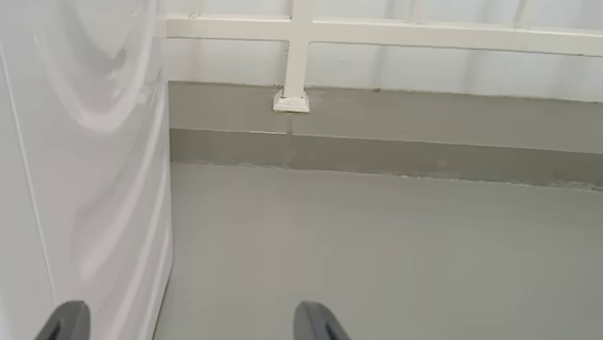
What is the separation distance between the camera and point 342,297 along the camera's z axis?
31.26 inches

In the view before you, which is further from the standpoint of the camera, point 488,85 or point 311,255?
point 488,85

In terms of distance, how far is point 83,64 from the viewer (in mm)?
318

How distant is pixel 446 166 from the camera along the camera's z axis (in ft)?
3.745

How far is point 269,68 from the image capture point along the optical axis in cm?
125.8

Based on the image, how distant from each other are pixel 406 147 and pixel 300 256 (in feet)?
1.201

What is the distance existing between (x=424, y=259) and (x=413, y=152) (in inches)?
11.00

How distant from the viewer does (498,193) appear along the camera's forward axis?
1136 millimetres

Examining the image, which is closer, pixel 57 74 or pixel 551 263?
pixel 57 74

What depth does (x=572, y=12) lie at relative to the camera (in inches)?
48.15

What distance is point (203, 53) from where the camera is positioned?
1.240 m

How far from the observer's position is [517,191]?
1151 millimetres

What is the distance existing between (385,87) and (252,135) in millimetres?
394

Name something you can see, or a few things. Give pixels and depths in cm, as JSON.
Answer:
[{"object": "white railing", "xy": [449, 37], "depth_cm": 118.0}]

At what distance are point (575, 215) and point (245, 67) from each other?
729 mm

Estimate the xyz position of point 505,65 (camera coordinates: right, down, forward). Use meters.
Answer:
(0.433, -0.218, 1.336)

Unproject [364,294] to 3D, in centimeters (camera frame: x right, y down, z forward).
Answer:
(9.3, 18.7, 80.8)

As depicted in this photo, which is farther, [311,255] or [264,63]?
[264,63]
